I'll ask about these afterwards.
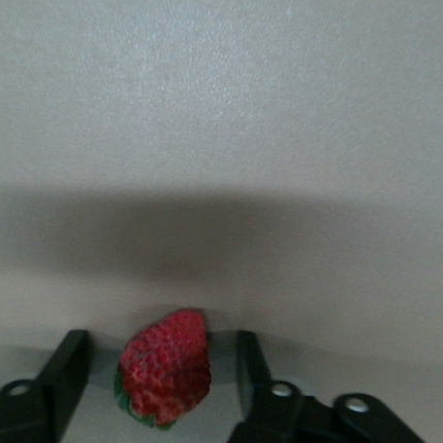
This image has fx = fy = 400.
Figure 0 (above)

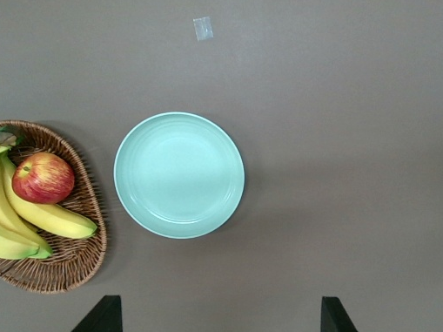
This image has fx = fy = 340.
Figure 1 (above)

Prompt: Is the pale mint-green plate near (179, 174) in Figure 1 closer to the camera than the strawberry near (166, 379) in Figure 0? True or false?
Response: False.

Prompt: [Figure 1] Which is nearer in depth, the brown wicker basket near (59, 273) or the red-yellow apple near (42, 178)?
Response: The red-yellow apple.

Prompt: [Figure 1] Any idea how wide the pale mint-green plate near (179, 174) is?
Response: 19.8 cm.

